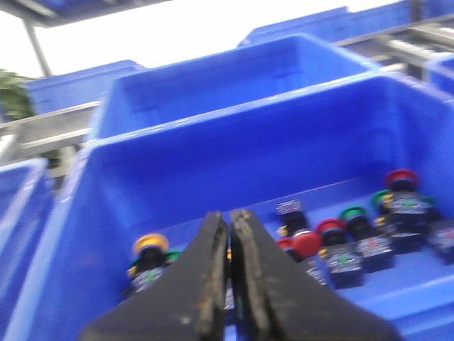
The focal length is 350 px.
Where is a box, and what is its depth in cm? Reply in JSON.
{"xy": [223, 81], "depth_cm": 76.3}
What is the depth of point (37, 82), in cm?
140.3
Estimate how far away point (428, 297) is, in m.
0.19
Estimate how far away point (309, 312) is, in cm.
5.7
